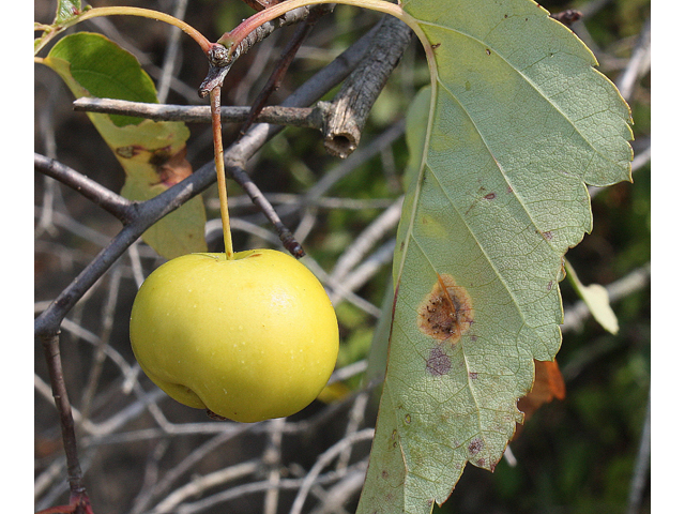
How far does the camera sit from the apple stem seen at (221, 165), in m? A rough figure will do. 0.12
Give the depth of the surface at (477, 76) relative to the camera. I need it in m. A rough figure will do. 0.13
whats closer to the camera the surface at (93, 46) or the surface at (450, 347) surface at (450, 347)
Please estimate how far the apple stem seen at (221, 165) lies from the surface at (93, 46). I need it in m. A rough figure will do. 0.04
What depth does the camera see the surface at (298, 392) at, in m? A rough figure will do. 0.12
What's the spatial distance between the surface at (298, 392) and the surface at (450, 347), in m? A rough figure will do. 0.02
